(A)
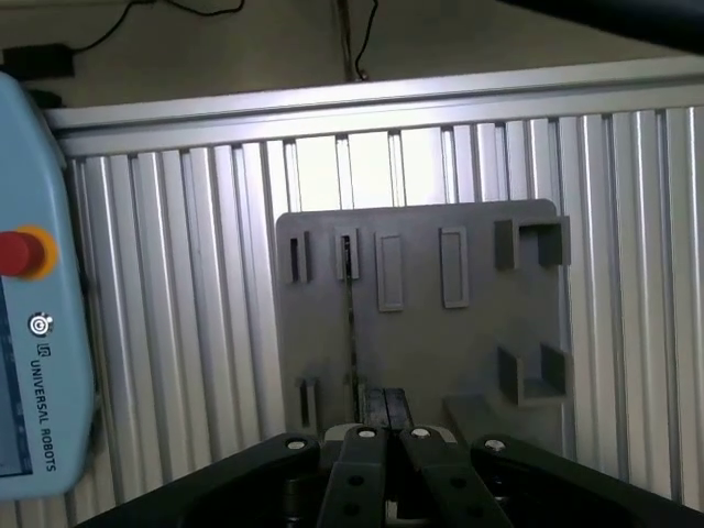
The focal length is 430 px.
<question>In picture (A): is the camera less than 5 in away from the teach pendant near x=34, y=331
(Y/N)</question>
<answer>N</answer>
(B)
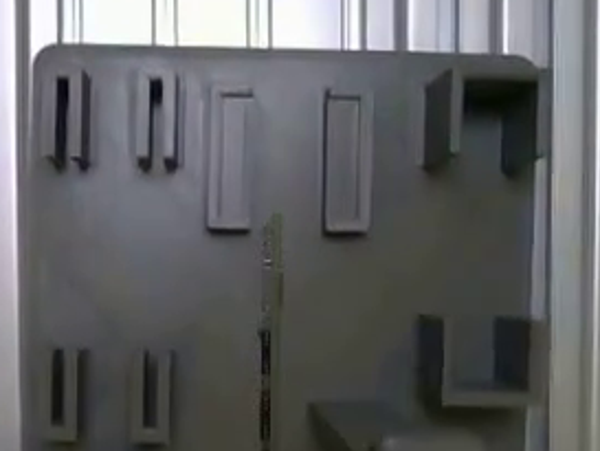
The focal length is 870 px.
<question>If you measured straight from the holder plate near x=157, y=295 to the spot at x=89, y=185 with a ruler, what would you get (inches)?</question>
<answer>roughly 2.1 in</answer>
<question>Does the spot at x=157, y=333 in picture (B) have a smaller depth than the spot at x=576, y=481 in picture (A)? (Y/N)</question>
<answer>N</answer>
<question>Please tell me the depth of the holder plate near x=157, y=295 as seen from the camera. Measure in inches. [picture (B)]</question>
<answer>roughly 13.8 in</answer>
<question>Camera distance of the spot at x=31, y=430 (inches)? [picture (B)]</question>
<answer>roughly 13.5 in</answer>
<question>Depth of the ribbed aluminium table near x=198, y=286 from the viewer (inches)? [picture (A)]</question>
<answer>roughly 13.1 in</answer>
